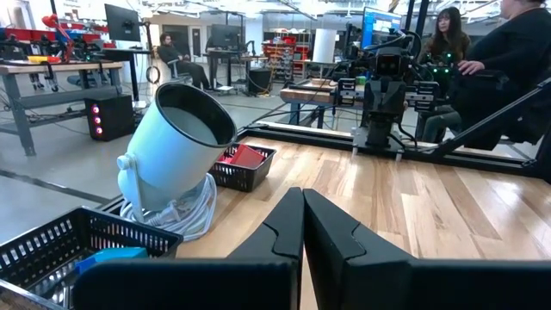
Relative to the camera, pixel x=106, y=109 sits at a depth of 2.72 m.
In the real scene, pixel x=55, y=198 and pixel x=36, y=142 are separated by 1.26 m, point to point.
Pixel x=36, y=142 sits 2.59 m from the camera.
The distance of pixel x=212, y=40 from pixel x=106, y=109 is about 1.83 m.
